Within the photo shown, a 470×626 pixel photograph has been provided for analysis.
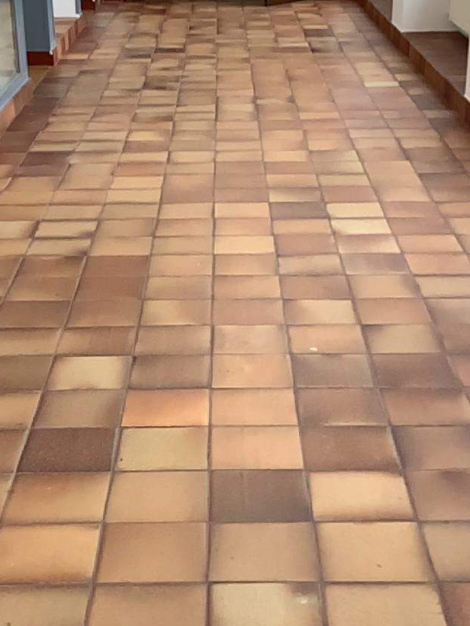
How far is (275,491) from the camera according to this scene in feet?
9.64

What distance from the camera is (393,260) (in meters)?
4.57

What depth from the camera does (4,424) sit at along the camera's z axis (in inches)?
129

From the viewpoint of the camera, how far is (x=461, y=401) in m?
3.43

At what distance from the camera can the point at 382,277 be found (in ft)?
14.4

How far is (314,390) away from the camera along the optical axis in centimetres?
349

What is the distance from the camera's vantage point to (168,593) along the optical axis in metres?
2.54

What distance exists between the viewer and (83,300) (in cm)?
419

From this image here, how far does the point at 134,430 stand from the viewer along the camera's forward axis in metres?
3.25
